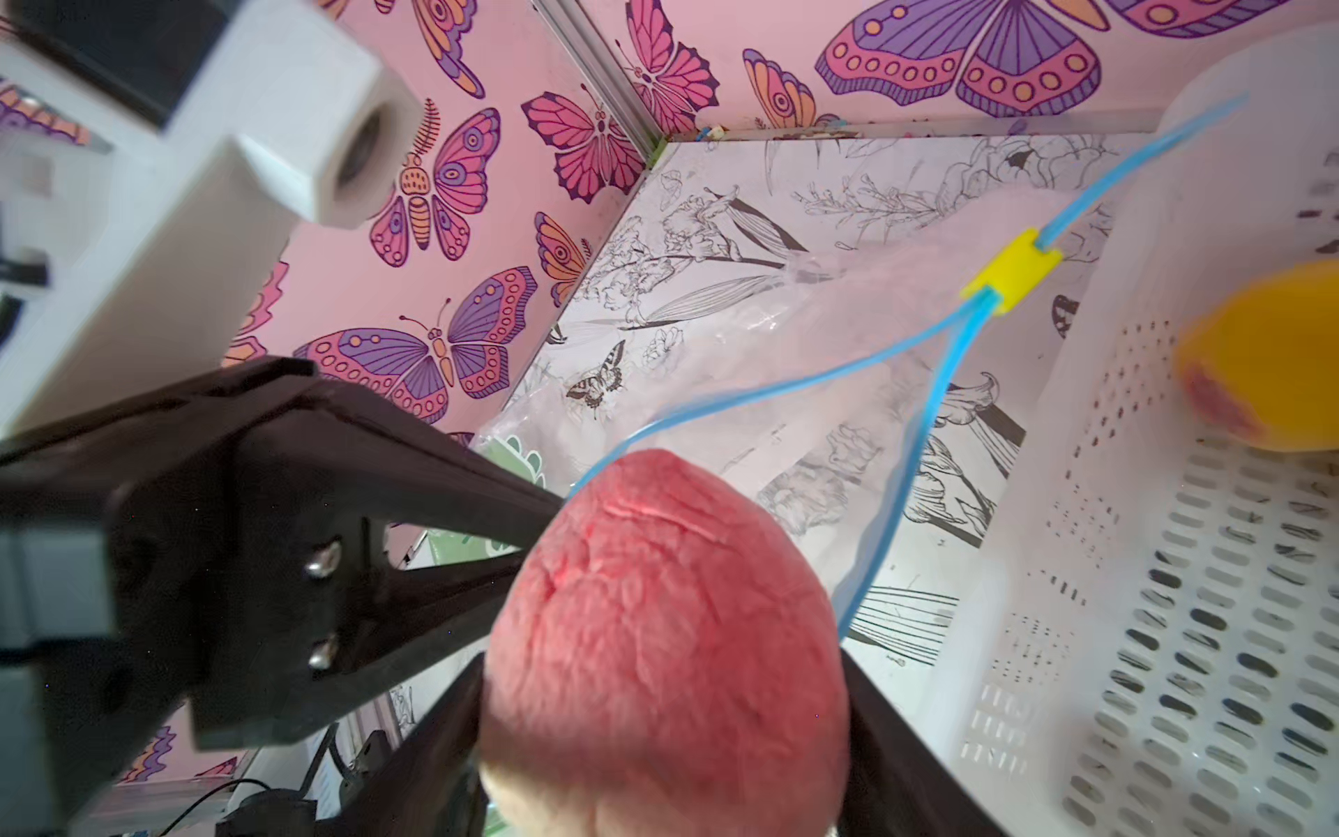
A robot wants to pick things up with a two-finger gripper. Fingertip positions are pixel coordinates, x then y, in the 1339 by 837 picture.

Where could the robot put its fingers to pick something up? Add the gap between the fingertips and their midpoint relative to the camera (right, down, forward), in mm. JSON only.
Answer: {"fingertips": [[531, 431], [555, 372]], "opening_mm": 73, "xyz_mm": [-135, -11, 559]}

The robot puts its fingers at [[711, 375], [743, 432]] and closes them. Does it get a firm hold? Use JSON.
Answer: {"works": true}

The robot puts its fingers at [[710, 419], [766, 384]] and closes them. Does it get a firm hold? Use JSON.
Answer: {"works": false, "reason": "finger_hits_object"}

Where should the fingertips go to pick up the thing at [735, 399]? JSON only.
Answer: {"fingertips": [[729, 381], [730, 426]]}

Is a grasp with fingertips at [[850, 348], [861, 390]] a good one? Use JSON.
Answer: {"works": true}

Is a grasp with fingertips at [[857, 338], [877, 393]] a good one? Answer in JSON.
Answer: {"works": true}

